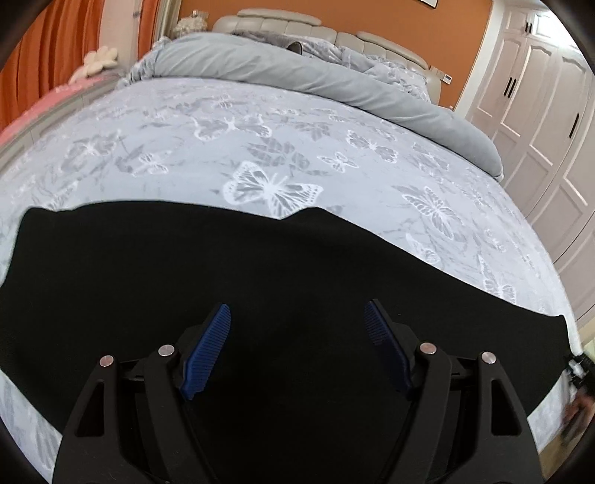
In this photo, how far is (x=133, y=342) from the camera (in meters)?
0.114

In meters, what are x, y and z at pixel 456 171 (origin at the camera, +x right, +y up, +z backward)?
(0.497, 0.218, -0.559)

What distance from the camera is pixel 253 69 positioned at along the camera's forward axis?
26.33 inches

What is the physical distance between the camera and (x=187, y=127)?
34.0 cm

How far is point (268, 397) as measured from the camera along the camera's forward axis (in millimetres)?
117

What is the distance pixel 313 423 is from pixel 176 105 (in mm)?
616

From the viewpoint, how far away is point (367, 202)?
292 millimetres

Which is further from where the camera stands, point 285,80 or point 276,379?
point 285,80

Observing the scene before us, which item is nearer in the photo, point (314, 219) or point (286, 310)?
point (286, 310)

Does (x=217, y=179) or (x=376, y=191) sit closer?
(x=217, y=179)

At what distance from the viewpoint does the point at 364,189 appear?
0.313 m

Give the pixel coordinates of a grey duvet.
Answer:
(297, 75)

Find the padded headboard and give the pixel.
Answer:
(282,22)

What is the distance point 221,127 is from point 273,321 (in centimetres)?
35.5

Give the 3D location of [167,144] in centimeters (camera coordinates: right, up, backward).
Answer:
(-19.9, 15.0, -29.0)

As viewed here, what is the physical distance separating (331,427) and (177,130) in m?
0.442

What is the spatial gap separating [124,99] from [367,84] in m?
0.849

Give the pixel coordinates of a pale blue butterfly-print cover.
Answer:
(275, 148)

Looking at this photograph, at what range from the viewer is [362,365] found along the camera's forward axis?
0.466 ft

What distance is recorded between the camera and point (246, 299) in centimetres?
15.6
